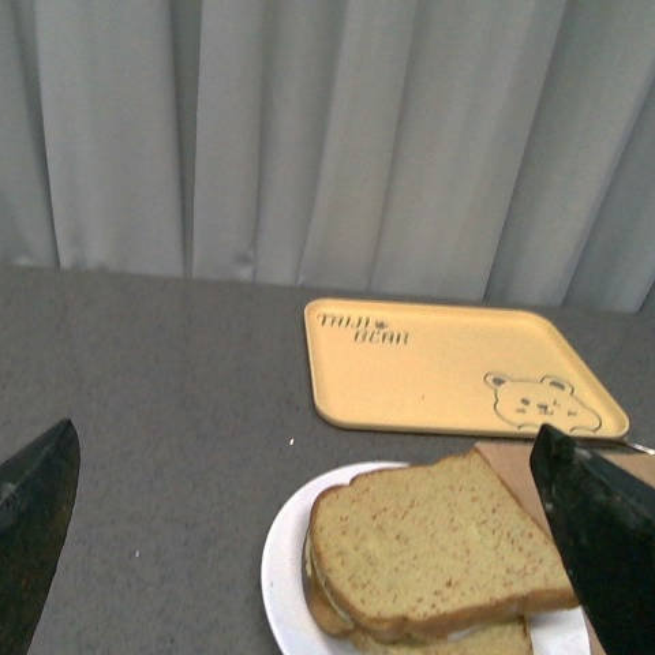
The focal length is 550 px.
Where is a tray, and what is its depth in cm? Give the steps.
Pixel: (404, 367)
Endpoints: (309, 361), (597, 379)
Size in pixels = sqrt((597 - 309)**2 + (379 - 361)**2) = 289 px
Real size ~ 31.4 cm
Depth = focal length * real size / size in pixels = 550 * 31.4 / 289 = 59.8 cm
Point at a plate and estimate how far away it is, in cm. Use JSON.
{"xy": [292, 635], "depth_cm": 31.7}
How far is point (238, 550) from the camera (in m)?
0.40
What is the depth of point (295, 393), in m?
0.56
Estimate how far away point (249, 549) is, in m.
0.40
